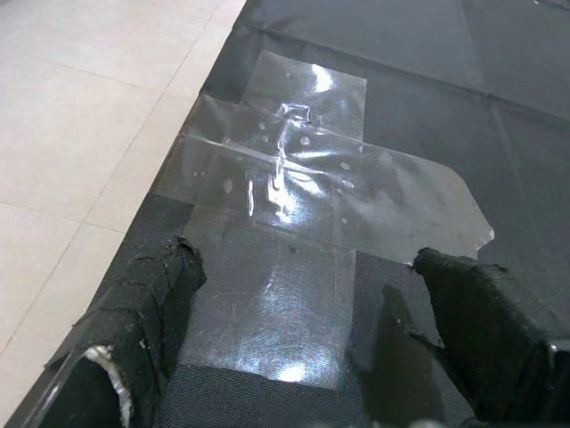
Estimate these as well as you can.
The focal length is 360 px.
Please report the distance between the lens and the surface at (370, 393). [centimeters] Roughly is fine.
11 cm
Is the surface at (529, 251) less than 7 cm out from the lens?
no
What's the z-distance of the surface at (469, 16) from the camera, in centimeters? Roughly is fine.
28 cm
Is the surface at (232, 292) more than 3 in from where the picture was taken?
yes
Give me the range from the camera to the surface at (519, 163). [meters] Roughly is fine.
0.18 m
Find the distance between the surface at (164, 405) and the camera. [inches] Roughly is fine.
3 in
